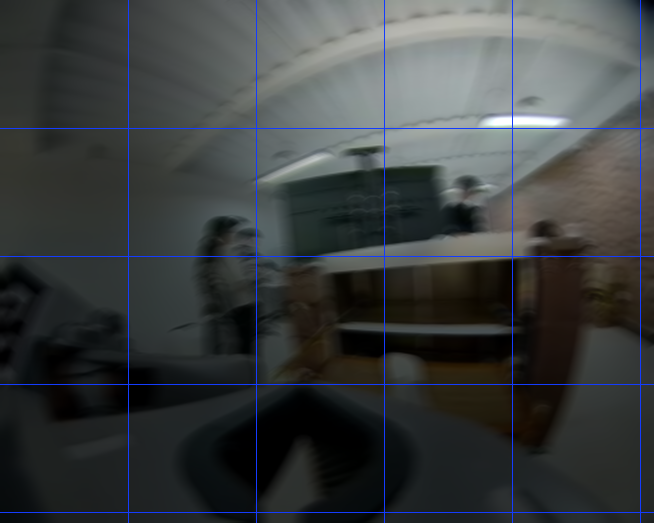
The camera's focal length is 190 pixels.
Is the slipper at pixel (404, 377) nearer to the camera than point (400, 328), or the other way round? The slipper at pixel (404, 377).
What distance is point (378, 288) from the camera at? Approx. 114.9 cm.
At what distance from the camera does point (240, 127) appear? Approx. 214.9 cm.
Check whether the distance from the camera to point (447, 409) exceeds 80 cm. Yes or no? No.
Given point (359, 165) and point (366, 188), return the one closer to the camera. Point (366, 188).
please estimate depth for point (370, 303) Approx. 113.5 cm.
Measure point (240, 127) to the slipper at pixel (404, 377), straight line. Approx. 296.3 cm.
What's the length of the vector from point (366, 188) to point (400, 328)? Approx. 93.4 cm.
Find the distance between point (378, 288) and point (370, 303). Approx. 10.3 cm.
